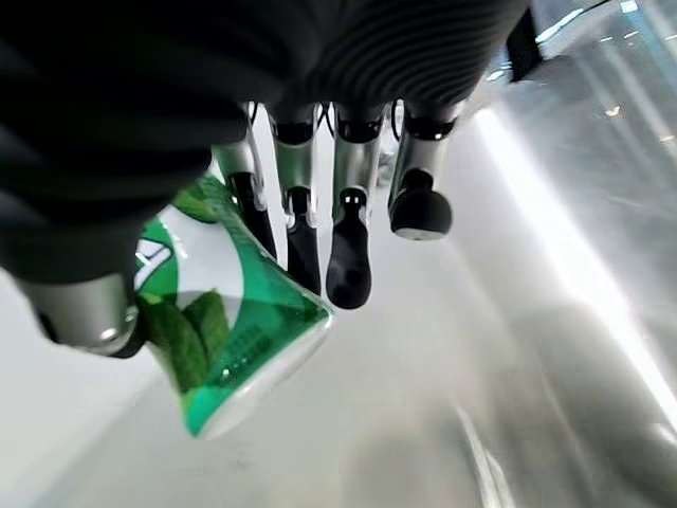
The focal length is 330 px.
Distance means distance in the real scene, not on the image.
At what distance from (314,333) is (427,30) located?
8.1 centimetres

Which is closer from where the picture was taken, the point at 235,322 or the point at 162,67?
the point at 162,67

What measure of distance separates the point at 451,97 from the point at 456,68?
0.012 meters

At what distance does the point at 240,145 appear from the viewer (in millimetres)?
146

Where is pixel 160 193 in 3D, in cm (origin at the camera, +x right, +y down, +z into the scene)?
(-3.0, -1.4, 6.2)

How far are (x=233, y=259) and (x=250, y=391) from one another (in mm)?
40

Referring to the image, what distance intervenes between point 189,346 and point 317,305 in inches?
1.61

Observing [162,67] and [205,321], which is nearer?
[162,67]

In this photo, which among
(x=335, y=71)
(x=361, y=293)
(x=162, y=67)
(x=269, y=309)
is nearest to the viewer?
(x=162, y=67)

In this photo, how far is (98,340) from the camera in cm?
7.5

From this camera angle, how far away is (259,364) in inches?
3.74

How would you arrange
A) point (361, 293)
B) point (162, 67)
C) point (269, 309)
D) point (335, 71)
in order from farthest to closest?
point (361, 293), point (269, 309), point (335, 71), point (162, 67)

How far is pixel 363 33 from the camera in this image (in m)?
0.063

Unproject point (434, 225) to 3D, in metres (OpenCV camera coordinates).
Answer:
(0.041, -0.016, 0.124)

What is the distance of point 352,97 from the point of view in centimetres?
8.1

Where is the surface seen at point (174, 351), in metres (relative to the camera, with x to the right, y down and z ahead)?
(-0.043, 0.024, 0.097)

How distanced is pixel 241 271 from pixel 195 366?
3.1cm

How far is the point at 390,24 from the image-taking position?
61mm

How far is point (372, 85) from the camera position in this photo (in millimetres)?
77

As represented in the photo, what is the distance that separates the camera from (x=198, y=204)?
113mm

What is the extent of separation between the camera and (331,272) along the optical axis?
0.148 m

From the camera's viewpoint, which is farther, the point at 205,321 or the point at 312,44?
the point at 205,321

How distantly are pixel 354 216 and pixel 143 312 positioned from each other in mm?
93
